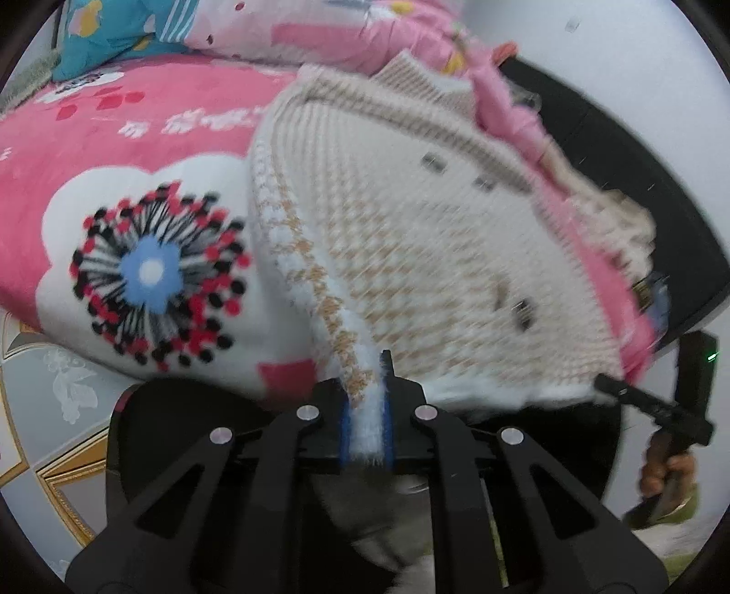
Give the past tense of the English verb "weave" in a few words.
It is "wove".
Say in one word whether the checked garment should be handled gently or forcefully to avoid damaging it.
Gently
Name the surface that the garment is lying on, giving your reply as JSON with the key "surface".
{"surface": "bed"}
the depth at the beige-and-white houndstooth knitted coat at pixel (x=410, y=237)?
19.1 cm
How much further from the camera does point (x=555, y=254) appear to be than point (x=139, y=368)?
17.6 cm
What is the direct line distance between point (x=139, y=368) and the beige-and-white houndstooth knitted coat at pixel (x=410, y=237)?
21.2 cm
What's the z-distance of point (x=185, y=415) from the camera?
13.1 cm
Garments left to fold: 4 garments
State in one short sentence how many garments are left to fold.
There are 4 garments left to fold.
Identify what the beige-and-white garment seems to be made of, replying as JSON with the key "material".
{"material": "soft knitted fabric"}
